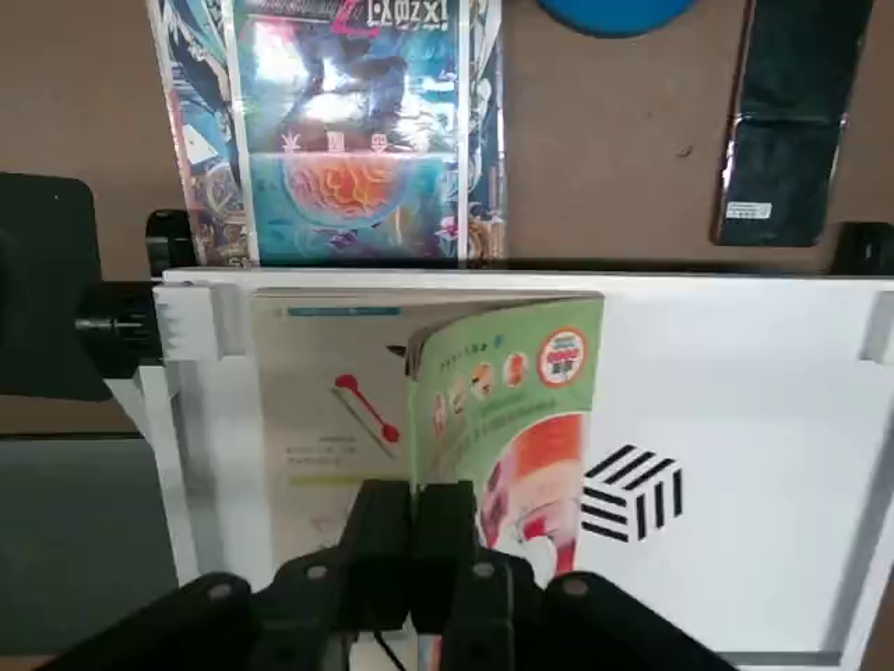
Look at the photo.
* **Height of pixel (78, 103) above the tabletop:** 0 mm
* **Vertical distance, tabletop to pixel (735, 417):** 115 mm
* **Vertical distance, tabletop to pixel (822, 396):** 115 mm
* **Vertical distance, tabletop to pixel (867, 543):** 121 mm
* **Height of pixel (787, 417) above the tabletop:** 115 mm
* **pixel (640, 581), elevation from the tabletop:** 114 mm
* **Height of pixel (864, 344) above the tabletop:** 116 mm
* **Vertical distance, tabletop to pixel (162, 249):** 37 mm
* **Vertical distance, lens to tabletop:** 382 mm
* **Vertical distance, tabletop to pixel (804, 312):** 116 mm
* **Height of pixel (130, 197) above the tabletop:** 0 mm
